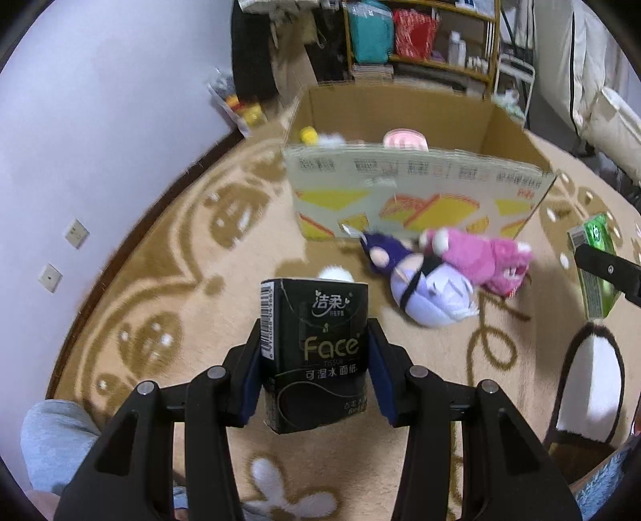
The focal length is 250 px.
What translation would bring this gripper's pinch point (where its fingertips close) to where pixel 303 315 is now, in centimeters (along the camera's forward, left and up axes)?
(-3.8, 0.5, 1.5)

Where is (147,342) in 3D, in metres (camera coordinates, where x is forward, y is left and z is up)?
(0.208, 0.182, -0.087)

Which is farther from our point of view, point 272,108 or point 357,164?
point 272,108

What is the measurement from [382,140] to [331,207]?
6.14 inches

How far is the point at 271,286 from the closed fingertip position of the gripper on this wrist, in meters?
0.048

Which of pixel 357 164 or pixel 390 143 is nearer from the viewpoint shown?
pixel 357 164

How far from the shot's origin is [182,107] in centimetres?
83.7

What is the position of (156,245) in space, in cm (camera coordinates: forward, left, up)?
(28.3, 21.7, 2.1)

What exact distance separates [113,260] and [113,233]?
0.112 metres

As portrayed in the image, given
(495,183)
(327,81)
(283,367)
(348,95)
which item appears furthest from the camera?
(327,81)

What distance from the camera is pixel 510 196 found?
0.543 feet

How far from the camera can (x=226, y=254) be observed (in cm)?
26.2

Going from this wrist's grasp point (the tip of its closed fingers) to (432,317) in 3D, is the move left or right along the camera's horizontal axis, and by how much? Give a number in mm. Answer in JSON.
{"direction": "right", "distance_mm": 81}

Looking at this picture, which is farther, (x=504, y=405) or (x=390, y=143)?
(x=390, y=143)

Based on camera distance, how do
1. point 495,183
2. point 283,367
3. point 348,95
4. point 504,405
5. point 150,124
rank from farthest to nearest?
point 150,124, point 348,95, point 495,183, point 283,367, point 504,405

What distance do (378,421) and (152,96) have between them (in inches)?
47.26

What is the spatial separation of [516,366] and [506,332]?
3.5cm

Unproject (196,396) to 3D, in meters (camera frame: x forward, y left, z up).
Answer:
(0.061, 0.037, -0.041)

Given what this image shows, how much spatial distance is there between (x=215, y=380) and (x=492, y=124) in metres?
0.368

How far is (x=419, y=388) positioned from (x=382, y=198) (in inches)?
6.15

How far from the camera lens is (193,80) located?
0.804m

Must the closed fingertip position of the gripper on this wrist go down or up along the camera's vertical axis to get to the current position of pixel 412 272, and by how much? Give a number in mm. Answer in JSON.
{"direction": "up", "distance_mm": 27}

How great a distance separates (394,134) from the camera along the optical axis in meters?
0.251

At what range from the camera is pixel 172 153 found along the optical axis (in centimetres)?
91.5

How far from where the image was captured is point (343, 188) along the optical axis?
0.609 feet

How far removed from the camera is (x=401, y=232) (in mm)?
229

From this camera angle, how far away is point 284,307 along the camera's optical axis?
90 millimetres
